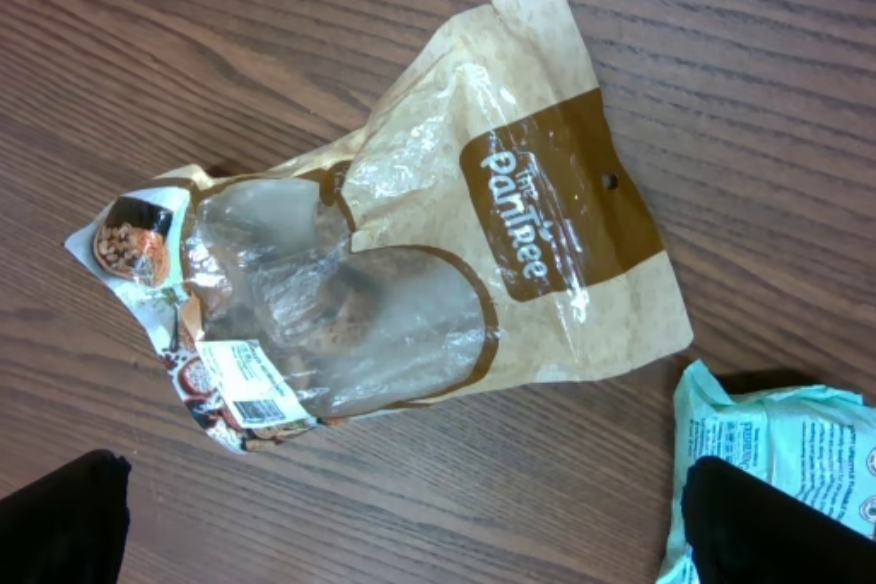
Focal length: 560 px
How far are the pincers' tips from the barcode @ (258, 410)? A rough figure will do.

0.18 metres

Tell me whether the soft green plastic snack packet @ (801, 436) sits left of the fingers.

No

Along the approach axis only, how far from the fingertips to the soft green plastic snack packet @ (801, 436)? A rough figure will do.

0.09 metres

